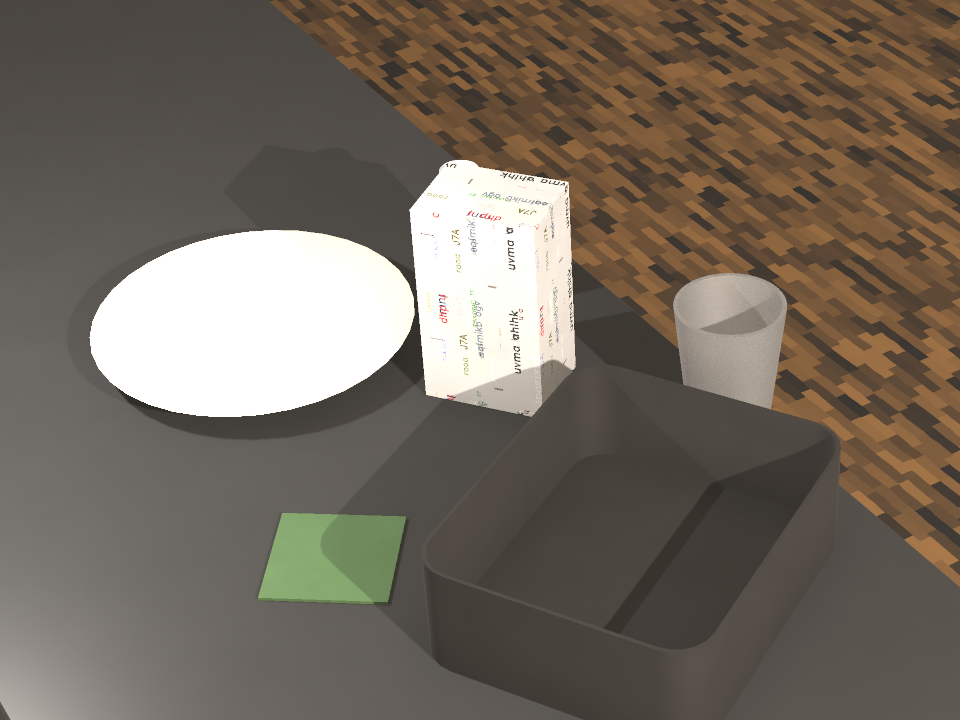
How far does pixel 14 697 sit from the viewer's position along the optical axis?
4.447 feet

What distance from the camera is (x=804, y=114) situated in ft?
10.70

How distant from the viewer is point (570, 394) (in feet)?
4.82

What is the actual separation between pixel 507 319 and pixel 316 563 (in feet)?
0.73

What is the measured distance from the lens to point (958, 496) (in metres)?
2.52

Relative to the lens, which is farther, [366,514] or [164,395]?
[164,395]

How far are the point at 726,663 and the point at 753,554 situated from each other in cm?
15.3

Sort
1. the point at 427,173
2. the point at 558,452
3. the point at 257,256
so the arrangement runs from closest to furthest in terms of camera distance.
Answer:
the point at 558,452 → the point at 257,256 → the point at 427,173

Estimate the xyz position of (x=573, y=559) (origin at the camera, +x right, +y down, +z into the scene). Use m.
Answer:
(0.062, 0.132, 1.427)

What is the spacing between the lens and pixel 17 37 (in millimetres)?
2095

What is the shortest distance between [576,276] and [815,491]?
403 mm

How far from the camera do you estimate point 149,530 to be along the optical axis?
58.28 inches

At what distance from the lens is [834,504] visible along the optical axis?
1.40 metres

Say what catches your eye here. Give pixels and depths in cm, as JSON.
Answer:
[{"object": "cup", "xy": [731, 355], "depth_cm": 144.3}, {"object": "box", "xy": [494, 287], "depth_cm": 150.3}]

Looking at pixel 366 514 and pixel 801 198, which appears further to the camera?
pixel 801 198

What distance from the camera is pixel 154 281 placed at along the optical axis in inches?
66.99

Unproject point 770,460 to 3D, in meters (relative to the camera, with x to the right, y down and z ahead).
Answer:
(0.194, 0.067, 1.443)

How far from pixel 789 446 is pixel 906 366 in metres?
1.35
